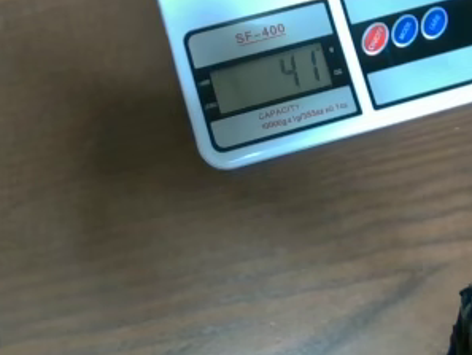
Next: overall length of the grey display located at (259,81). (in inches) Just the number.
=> 2.0
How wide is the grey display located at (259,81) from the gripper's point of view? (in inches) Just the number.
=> 0.7
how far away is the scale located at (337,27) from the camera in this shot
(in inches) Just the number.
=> 9.1
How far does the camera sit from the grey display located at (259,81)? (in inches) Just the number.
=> 8.9
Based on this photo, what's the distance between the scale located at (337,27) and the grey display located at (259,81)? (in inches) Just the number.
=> 1.7
